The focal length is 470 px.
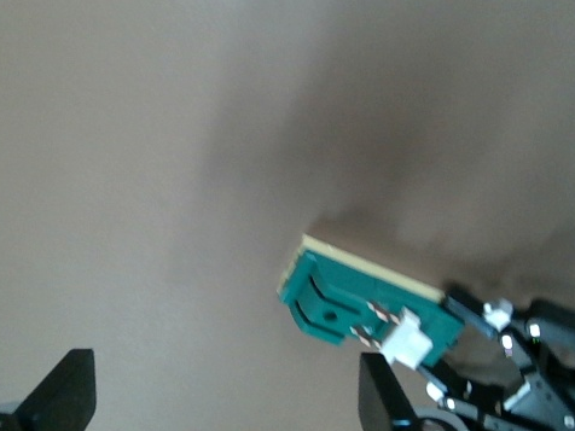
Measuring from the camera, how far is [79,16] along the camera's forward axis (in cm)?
26.3

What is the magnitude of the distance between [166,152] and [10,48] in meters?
0.114

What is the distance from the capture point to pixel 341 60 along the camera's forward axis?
0.268 meters

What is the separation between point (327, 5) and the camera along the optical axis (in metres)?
0.254

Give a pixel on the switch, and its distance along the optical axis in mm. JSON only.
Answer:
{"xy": [350, 307], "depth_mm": 295}

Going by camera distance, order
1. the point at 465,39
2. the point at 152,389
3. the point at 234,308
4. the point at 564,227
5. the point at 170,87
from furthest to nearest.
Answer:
the point at 152,389 > the point at 234,308 > the point at 564,227 > the point at 170,87 > the point at 465,39

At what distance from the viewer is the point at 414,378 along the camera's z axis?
0.374 meters

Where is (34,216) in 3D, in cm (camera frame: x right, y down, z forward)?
(-18.3, 0.1, 32.7)

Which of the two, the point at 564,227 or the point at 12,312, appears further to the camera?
the point at 12,312

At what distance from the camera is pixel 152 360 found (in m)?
0.383

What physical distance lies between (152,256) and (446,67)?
231mm

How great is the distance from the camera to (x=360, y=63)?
26.7 centimetres

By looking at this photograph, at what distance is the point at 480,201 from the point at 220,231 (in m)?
0.171

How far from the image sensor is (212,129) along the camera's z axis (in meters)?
0.290

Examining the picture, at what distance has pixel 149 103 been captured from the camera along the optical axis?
0.284 m

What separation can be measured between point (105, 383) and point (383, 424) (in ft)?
1.121

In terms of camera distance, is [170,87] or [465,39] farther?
[170,87]

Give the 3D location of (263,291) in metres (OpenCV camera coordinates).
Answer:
(-0.018, 0.055, 0.345)
